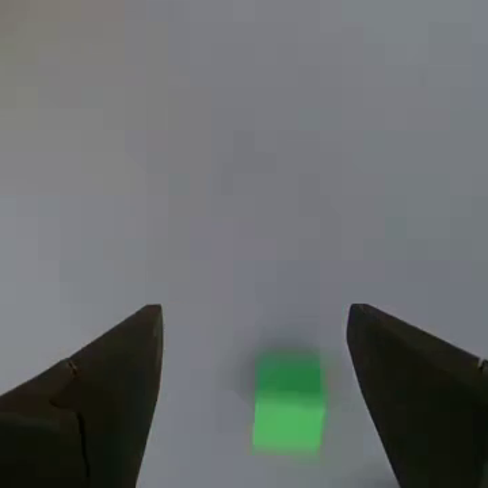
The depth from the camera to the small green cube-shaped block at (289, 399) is 7.5 in.
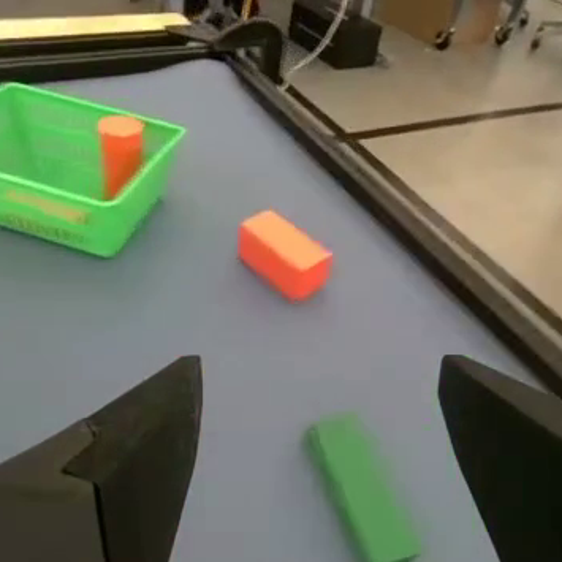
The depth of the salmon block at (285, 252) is 13.0 in.
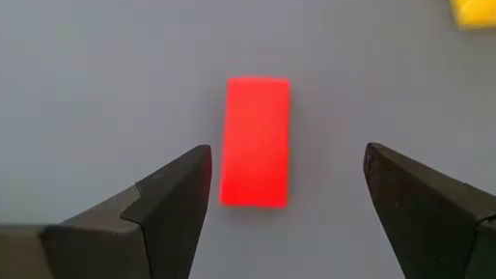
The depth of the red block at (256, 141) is 6.0 in.
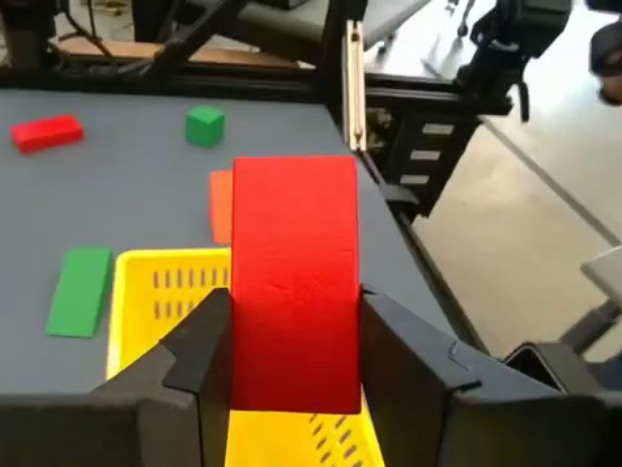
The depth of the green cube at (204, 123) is 16.8 in.
